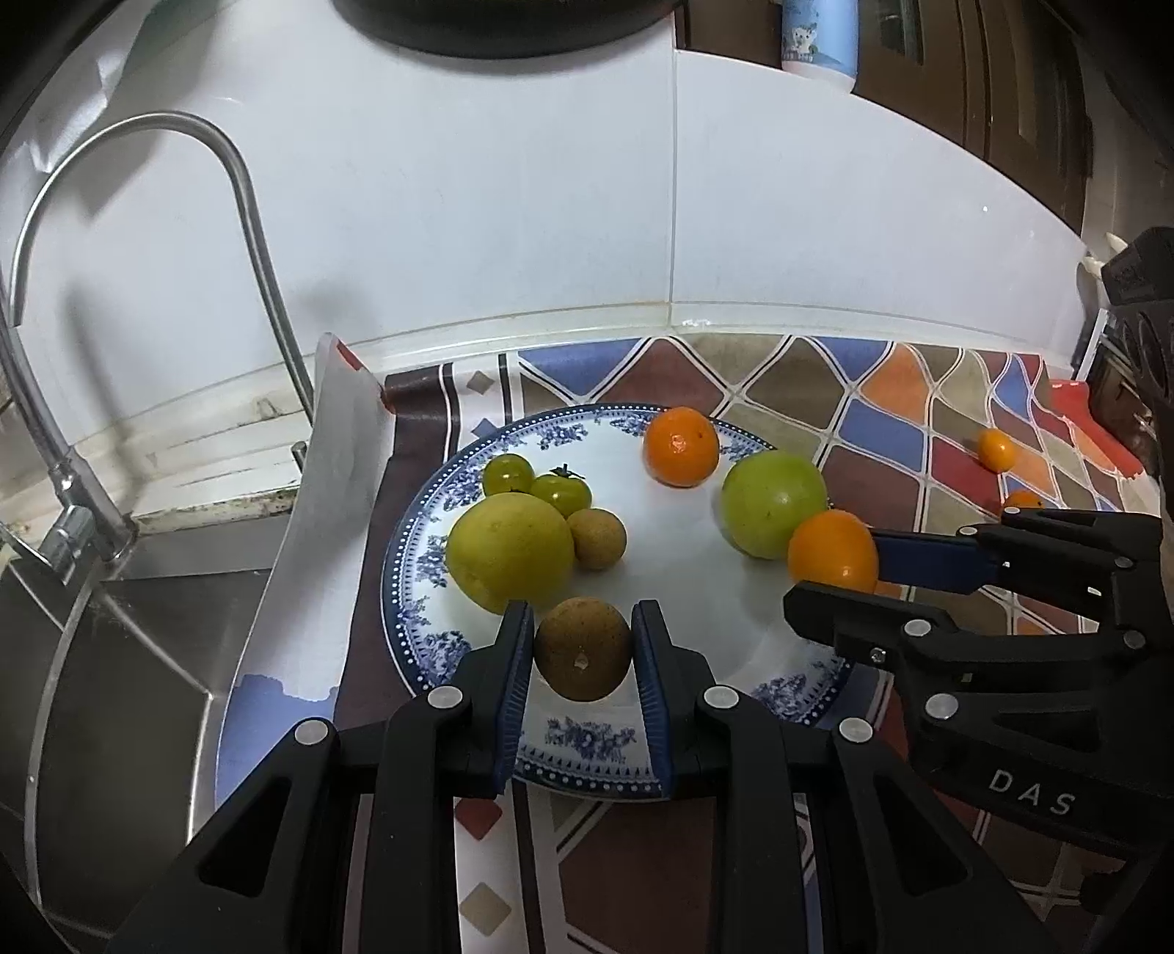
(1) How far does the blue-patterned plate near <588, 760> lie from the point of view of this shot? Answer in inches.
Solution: 5.1 in
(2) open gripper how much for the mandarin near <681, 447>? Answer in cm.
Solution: 4.0 cm
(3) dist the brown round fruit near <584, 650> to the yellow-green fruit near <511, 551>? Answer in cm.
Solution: 5.9 cm
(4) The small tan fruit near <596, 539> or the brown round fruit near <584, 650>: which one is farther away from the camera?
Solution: the small tan fruit
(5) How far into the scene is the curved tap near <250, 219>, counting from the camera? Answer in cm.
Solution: 12.8 cm
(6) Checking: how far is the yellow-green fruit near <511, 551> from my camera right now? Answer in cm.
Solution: 15.7 cm
